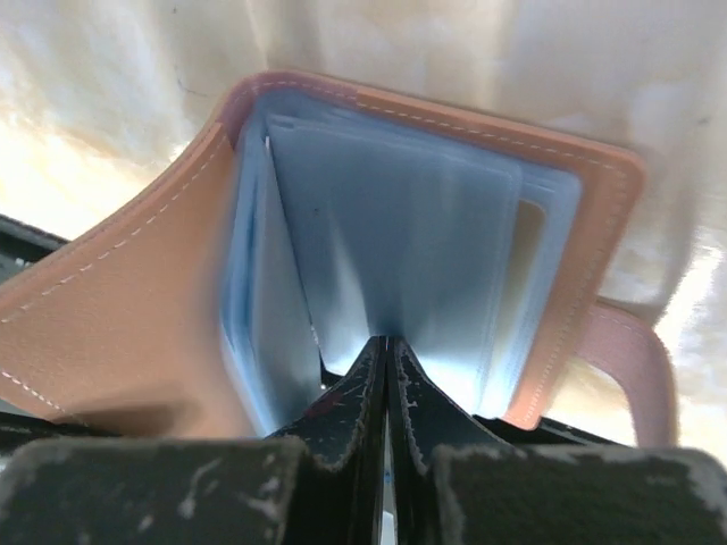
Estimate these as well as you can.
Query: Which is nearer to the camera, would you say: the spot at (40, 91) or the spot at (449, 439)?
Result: The spot at (449, 439)
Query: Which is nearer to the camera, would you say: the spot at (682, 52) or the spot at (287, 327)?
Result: The spot at (682, 52)
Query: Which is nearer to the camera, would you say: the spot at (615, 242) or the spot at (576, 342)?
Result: The spot at (615, 242)
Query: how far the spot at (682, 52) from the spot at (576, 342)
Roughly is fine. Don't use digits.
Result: Three inches
